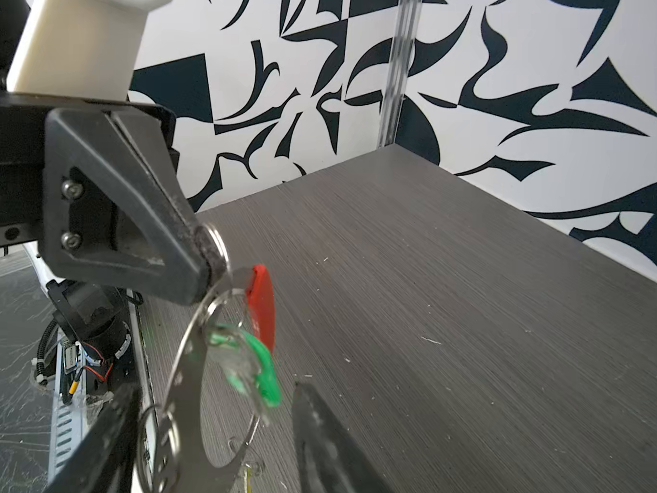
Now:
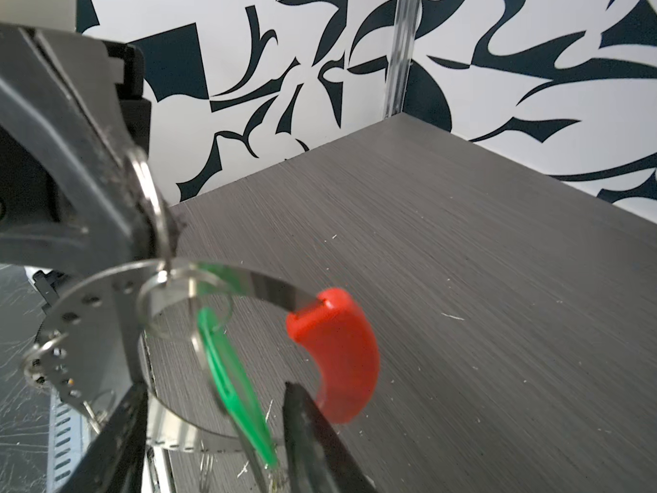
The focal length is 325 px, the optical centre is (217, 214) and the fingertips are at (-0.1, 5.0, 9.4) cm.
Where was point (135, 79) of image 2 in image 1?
[168, 135]
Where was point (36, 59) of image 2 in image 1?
[121, 141]
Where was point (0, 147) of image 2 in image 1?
[86, 198]
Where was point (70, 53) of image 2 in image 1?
[138, 132]
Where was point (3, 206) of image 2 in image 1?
[81, 238]
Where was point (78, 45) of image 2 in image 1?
[141, 123]
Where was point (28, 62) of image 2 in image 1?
[117, 144]
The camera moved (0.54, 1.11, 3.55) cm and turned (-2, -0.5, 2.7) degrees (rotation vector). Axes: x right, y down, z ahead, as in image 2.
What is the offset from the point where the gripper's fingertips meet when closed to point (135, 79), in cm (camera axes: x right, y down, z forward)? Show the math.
Same point in image 1: (168, 135)
Lens distortion: small
Without the rotation = (168, 135) rotated by (2, 0.5, -2.7) degrees = (167, 125)
Parallax in y = 125 − 79 = 46 px
Pixels from centre = 125 − 214 = -89 px
Depth = (focal length × move down − pixels from centre × move ahead) ÷ parallax = (325 × 1.11 − (-89) × 3.55) ÷ 46 = (360.75 − (-315.95)) ÷ 46 = 676.7 ÷ 46 = 14.7 cm
Right of the camera ≈ -3.7 cm
Down from the camera ≈ -5.7 cm
Offset = (right, down, depth) − fingertips = (-3.7, -5.7, 14.7) − (-0.1, 5.0, 9.4) = (-3.6, -10.7, 5.3) cm
If I closed now, would that point be between the fingertips? no
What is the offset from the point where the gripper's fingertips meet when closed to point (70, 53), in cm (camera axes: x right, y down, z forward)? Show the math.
Same point in image 1: (138, 132)
Lens distortion: small
Without the rotation = (138, 132) rotated by (2, 0.5, -2.7) degrees = (136, 124)
Parallax in y = 124 − 53 = 71 px
Pixels from centre = 124 − 214 = -90 px
Depth = (focal length × move down − pixels from centre × move ahead) ÷ parallax = (325 × 1.11 − (-90) × 3.55) ÷ 71 = (360.75 − (-319.5)) ÷ 71 = 680.25 ÷ 71 = 9.6 cm
Right of the camera ≈ -4.3 cm
Down from the camera ≈ -4.4 cm
Offset = (right, down, depth) − fingertips = (-4.3, -4.4, 9.6) − (-0.1, 5.0, 9.4) = (-4.2, -9.4, 0.2) cm
If I closed now, would that point be between the fingertips? no
